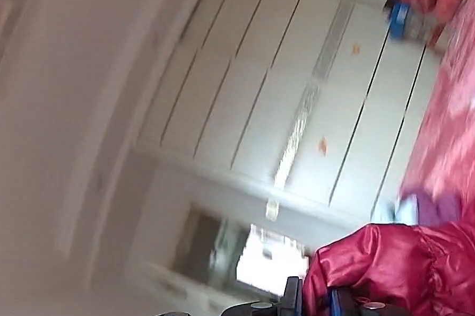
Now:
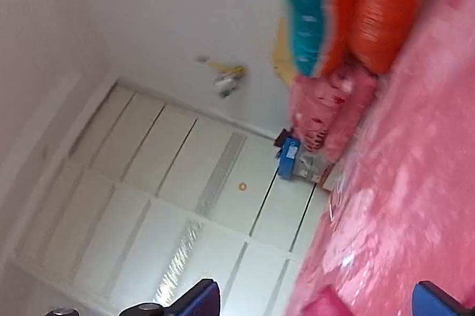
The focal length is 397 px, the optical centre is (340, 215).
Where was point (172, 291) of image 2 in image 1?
[294, 153]
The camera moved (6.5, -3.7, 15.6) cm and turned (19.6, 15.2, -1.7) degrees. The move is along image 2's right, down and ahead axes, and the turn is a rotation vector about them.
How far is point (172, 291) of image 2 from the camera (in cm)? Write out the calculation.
Same point in image 1: (294, 153)
Lens distortion: too large to triangulate
Depth ≈ 229.0 cm
